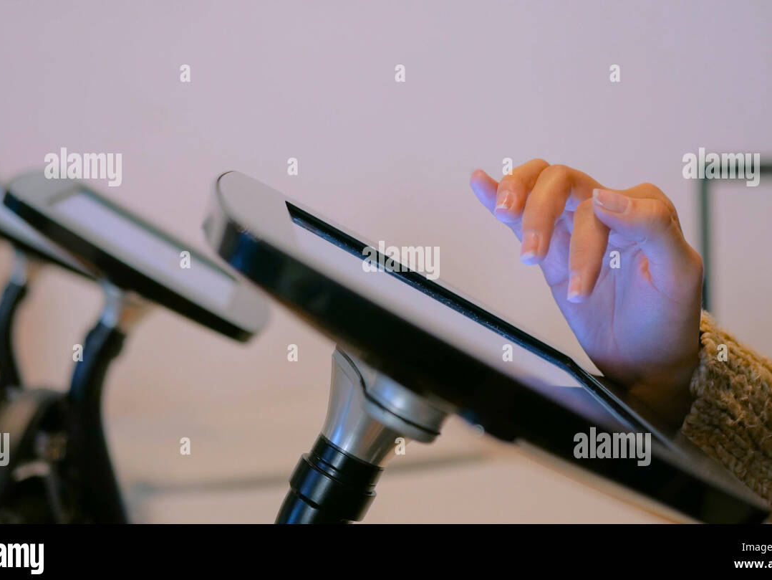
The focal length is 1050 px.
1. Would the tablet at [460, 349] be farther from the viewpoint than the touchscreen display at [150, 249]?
No.
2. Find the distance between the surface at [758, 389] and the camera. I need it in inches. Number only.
27.3
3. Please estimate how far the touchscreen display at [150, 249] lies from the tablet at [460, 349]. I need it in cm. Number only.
47.1
